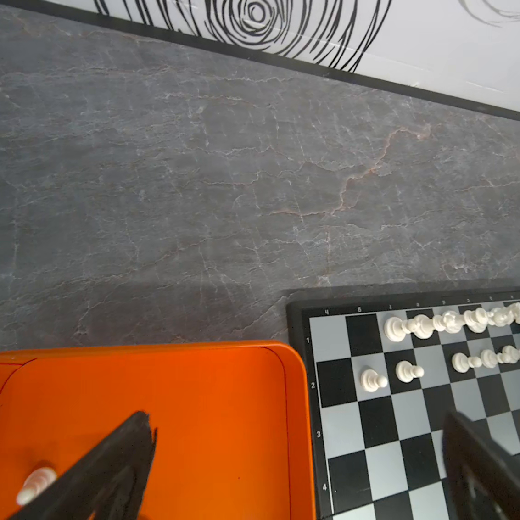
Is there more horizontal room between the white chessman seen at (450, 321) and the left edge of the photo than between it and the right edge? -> yes
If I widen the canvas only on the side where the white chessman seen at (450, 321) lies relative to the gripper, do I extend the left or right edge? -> right
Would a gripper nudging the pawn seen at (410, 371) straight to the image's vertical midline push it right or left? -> left
